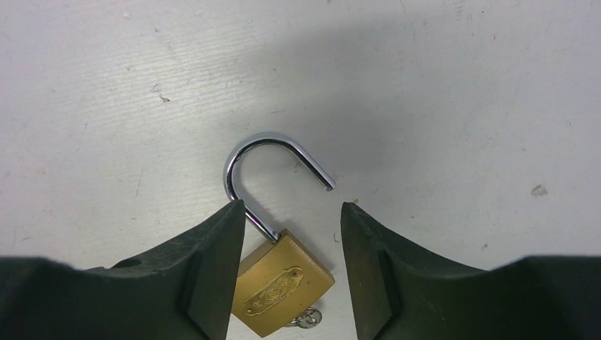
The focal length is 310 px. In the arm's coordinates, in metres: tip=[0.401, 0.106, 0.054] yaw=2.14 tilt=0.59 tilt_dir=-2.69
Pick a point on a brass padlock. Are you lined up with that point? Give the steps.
Brass padlock: pixel (284, 279)
Going straight down, the gripper lands at: (287, 177)
Error right in the image ≈ -0.004 m
Error up in the image ≈ -0.065 m
Image right, in the arm's axes = (cos(yaw), sin(yaw)) = (cos(2.14), sin(2.14)) = (-0.539, 0.842)
Image up, in the arm's axes = (-sin(yaw), cos(yaw)) = (-0.842, -0.539)
Move = error right × image right + error up × image up = -0.004 × (-0.539, 0.842) + (-0.065) × (-0.842, -0.539) = (0.057, 0.032) m
New position = tip + move = (0.401, 0.106) + (0.057, 0.032) = (0.458, 0.138) m
Distance to move = √(0.057² + 0.032²) = 0.065 m
Lined up (within 0.02 m)? 0.065 ≥ 0.02, so no
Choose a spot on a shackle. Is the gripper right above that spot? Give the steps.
Shackle: pixel (264, 138)
Going straight down, the gripper lands at: (287, 177)
Error right in the image ≈ -0.015 m
Error up in the image ≈ 0.025 m
Image right, in the arm's axes = (cos(yaw), sin(yaw)) = (cos(2.14), sin(2.14)) = (-0.539, 0.842)
Image up, in the arm's axes = (-sin(yaw), cos(yaw)) = (-0.842, -0.539)
Move = error right × image right + error up × image up = -0.015 × (-0.539, 0.842) + 0.025 × (-0.842, -0.539) = (-0.013, -0.026) m
New position = tip + move = (0.401, 0.106) + (-0.013, -0.026) = (0.388, 0.080) m
Distance to move = √((-0.013)² + (-0.026)²) = 0.029 m
Lined up (within 0.02 m)? 0.029 ≥ 0.02, so no
